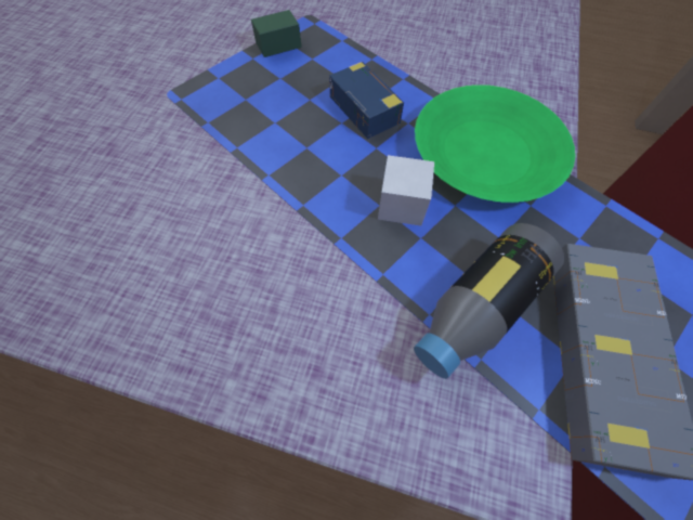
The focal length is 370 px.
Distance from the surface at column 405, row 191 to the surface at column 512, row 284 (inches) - 4.3 inches
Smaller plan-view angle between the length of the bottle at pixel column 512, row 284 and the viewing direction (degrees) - 44°
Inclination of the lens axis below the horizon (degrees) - 63°
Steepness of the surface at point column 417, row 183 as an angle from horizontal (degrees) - 0°
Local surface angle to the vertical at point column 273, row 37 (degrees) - 1°
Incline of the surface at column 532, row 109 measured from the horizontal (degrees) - 33°
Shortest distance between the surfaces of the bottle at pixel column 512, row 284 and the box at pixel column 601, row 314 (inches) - 0.3 inches
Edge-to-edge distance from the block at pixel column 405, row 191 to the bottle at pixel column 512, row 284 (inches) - 2.3 inches
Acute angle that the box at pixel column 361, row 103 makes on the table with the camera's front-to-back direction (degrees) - 33°
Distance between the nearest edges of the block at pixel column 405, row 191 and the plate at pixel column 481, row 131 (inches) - 0.2 inches
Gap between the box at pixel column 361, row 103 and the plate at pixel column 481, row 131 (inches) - 0.7 inches
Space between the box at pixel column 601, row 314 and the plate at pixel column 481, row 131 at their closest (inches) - 1.9 inches
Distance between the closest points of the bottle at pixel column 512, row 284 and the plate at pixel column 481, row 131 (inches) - 1.2 inches
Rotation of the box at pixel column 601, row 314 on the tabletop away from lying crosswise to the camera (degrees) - 80°
